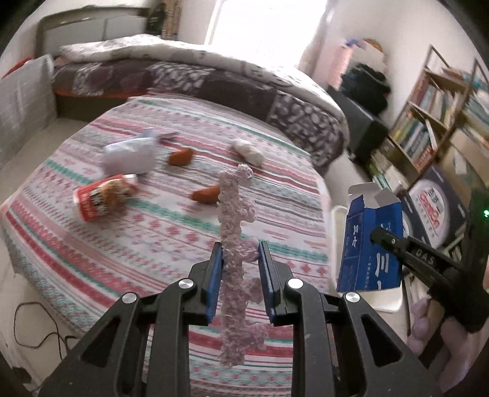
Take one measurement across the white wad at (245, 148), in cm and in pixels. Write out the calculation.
True span ≈ 7.9 cm
Opposite edges: (235, 139), (262, 164)
Apparent span = √((262 - 235)² + (164 - 139)²) = 37 px
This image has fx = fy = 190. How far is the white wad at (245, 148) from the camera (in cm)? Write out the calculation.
Distance from the camera = focal length × true span / apparent span = 190 × 7.9 / 37 = 40.6 cm
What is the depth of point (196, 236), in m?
0.249
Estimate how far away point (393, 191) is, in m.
0.797
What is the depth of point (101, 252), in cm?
19.1
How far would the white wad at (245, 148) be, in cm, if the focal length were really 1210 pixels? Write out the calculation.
Distance from the camera = focal length × true span / apparent span = 1210 × 7.9 / 37 = 258.4 cm
